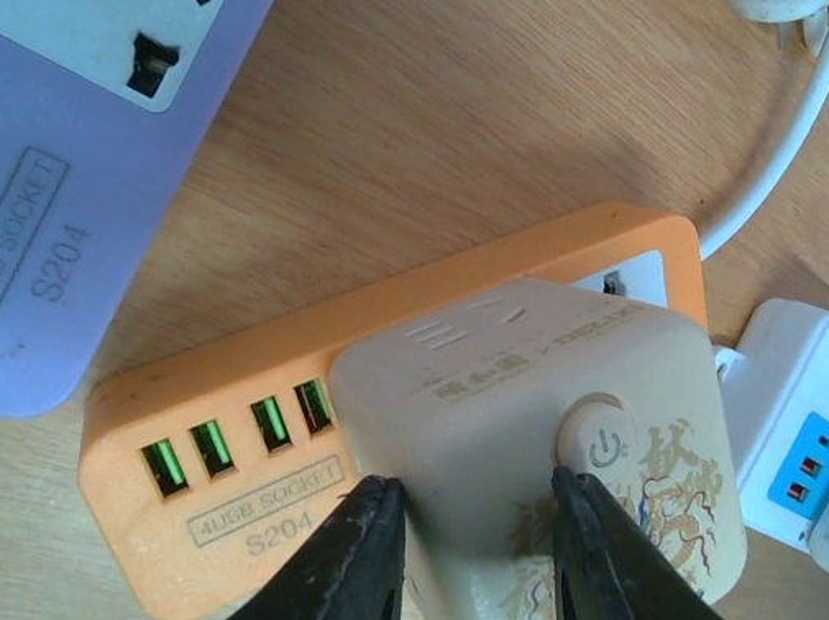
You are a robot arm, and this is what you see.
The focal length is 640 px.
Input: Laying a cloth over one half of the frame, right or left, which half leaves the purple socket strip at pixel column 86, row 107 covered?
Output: left
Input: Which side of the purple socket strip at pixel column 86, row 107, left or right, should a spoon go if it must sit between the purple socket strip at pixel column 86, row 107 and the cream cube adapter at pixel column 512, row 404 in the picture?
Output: right
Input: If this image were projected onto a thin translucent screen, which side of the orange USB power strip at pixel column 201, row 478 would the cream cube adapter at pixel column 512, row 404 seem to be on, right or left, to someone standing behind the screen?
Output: left
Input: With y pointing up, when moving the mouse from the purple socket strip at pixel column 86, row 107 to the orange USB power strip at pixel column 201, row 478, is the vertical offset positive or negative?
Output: negative
